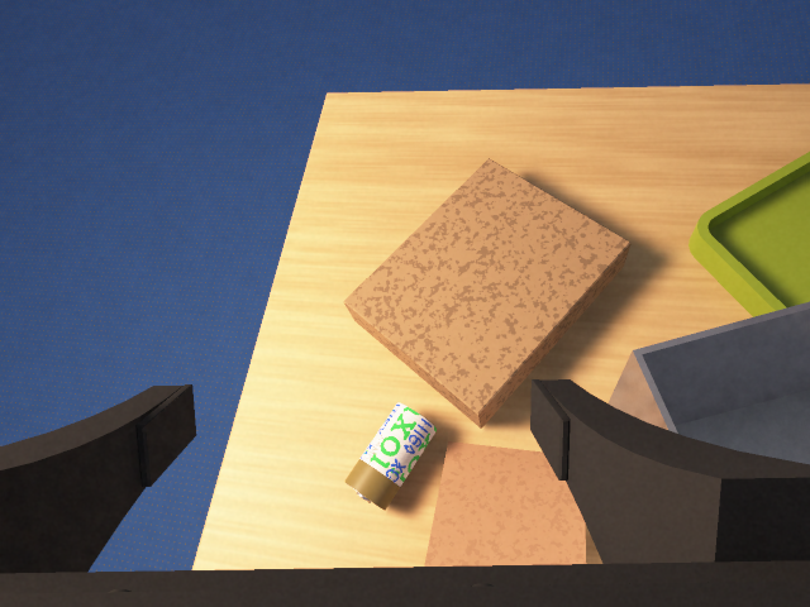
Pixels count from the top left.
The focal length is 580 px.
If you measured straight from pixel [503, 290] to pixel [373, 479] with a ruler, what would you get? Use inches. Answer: About 4.9 inches
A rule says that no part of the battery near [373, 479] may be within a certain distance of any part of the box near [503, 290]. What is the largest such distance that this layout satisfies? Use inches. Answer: About 0.7 inches
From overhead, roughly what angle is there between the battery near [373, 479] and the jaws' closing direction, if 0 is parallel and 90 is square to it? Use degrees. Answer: About 55°
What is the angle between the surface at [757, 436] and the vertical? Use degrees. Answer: About 90°
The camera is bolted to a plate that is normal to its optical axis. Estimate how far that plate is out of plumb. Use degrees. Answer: About 62°
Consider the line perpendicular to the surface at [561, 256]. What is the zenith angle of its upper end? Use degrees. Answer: About 0°
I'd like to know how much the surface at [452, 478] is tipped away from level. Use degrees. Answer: About 25°
